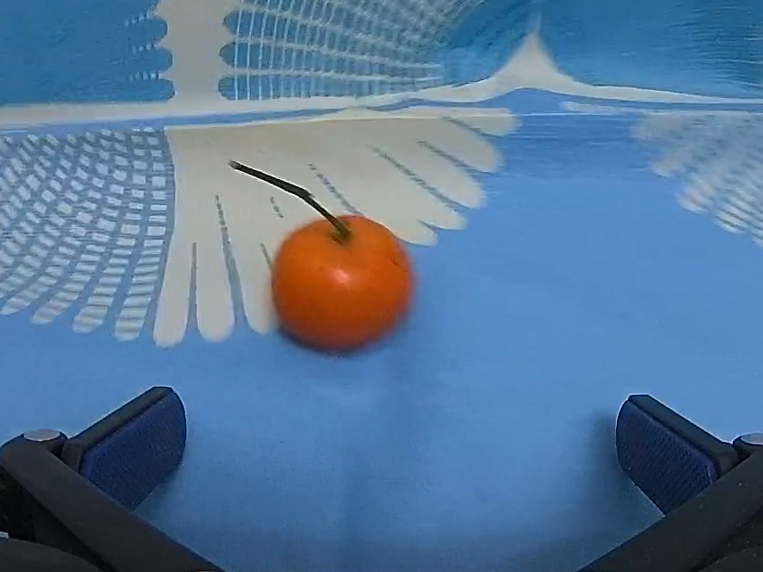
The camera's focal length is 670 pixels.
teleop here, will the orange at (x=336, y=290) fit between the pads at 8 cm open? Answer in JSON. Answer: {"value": true}
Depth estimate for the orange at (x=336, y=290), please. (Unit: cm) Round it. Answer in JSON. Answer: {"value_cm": 17}
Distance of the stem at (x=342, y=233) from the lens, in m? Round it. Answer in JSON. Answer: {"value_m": 0.18}
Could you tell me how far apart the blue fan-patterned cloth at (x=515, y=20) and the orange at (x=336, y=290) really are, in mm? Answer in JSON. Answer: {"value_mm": 166}
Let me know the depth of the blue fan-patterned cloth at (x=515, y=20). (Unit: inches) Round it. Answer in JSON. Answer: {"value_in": 11}
